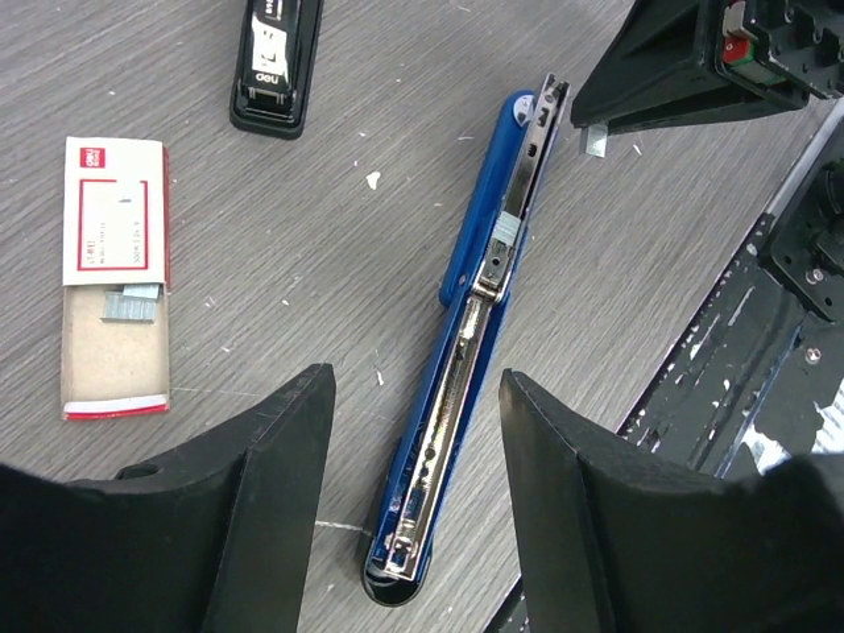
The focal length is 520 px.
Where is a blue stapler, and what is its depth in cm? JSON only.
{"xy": [493, 234], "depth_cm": 25.5}
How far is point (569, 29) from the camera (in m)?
0.352
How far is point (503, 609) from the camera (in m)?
0.240
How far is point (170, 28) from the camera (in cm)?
26.4
